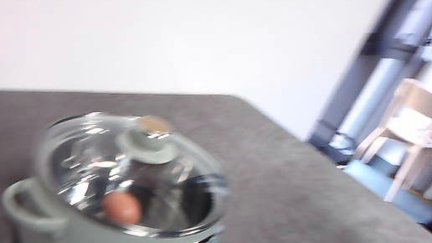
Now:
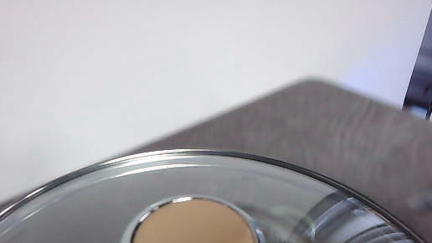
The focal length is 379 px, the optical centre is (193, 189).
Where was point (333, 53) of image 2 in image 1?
[259, 84]
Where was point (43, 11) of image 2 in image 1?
out of view
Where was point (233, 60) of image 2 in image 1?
[180, 50]
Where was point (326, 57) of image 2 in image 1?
[253, 85]
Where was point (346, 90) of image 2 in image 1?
[261, 114]
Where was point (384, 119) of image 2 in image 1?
[285, 141]
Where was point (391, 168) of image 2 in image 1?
[282, 173]
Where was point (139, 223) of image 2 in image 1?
moved
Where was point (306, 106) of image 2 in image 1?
[229, 113]
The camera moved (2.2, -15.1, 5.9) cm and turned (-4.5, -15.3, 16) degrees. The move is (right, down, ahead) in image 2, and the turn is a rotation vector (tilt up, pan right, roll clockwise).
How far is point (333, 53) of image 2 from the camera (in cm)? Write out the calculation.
Same point in image 1: (259, 84)
Lens distortion: small
With the camera's turn undone = (259, 84) rotated by (4.5, 15.3, -16) degrees = (332, 11)
Shift in y = 11 - 53 = -42 px
Pixels from centre = 11 - 189 = -178 px
Depth = (focal length · move down - pixels from centre · move ahead) / shift = (379 · (-15.1) - (-178) · 5.9) / (-42) = (-5722.9 - (-1050.2)) / (-42) = -4672.7 / (-42) = 111.3 cm
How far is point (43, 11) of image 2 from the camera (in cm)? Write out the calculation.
Same point in image 1: out of view, so can't triangulate
Estimated depth ≈ 60.7 cm
